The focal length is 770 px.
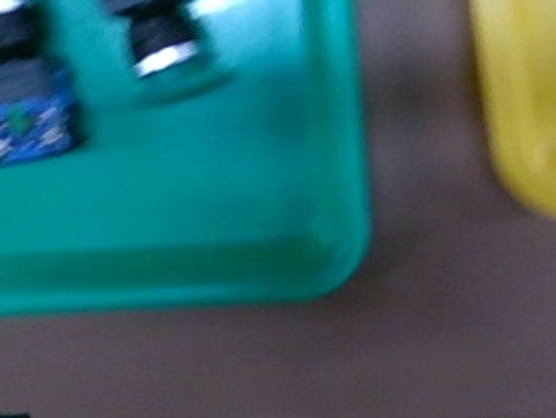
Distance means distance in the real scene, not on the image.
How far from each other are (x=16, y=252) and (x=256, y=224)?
4.32 inches

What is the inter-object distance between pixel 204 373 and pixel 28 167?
12.2cm

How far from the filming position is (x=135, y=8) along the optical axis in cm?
29.5

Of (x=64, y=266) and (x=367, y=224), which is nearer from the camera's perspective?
(x=367, y=224)

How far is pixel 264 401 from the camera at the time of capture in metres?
0.361

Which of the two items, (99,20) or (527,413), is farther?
(527,413)

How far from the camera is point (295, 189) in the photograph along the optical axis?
335 millimetres

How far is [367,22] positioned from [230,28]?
5.8 cm

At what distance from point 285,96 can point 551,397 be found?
0.182 meters

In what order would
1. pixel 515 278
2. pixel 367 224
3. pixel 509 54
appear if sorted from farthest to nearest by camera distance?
1. pixel 515 278
2. pixel 367 224
3. pixel 509 54

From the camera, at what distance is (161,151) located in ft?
1.104

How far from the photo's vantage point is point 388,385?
354 millimetres

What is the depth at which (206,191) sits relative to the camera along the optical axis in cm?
33.9

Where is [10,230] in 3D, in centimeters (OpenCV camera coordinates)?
(-12.0, 0.9, 35.1)

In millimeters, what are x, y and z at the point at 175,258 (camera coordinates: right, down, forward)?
(-45, 21, 340)

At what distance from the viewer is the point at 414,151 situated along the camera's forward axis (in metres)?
0.327

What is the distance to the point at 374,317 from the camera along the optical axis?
1.137 feet

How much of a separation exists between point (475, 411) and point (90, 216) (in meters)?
0.196

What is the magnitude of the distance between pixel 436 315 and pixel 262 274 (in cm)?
8.2

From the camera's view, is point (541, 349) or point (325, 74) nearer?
point (325, 74)

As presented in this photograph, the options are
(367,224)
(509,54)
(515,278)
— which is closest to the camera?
(509,54)

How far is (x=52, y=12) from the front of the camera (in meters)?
0.326

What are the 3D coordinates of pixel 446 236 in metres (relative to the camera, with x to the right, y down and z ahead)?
(0.074, 0.012, 0.335)
